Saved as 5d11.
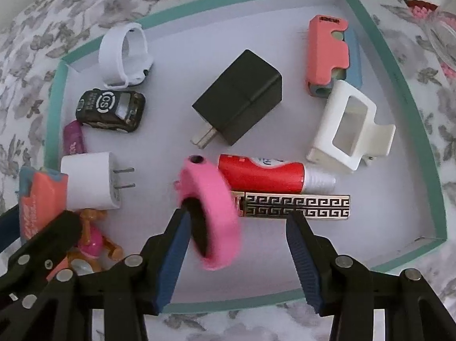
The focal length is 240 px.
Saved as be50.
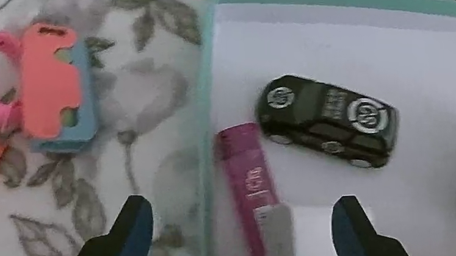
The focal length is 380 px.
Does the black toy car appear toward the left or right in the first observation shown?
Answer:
left
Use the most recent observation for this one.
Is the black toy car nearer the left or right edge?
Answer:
right
